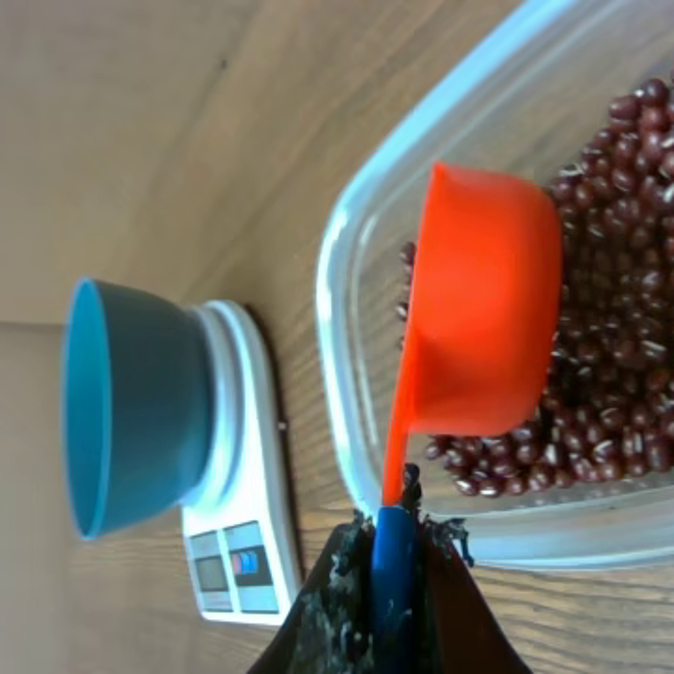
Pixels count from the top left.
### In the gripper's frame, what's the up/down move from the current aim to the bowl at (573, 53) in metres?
Up by 0.072 meters.

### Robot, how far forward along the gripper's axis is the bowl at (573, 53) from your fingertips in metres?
0.080 meters.

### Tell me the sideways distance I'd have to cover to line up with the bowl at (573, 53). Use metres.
Right by 0.037 meters.

